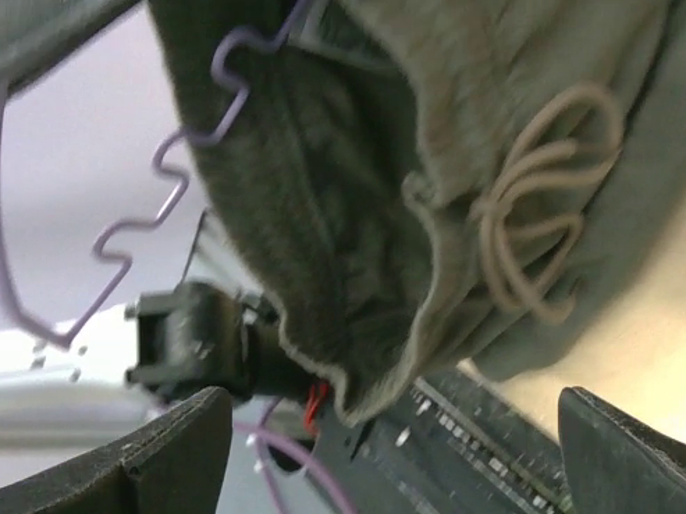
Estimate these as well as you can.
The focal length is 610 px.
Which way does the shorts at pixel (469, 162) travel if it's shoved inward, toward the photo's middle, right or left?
Left
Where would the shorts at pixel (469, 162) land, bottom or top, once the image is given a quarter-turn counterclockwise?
Top
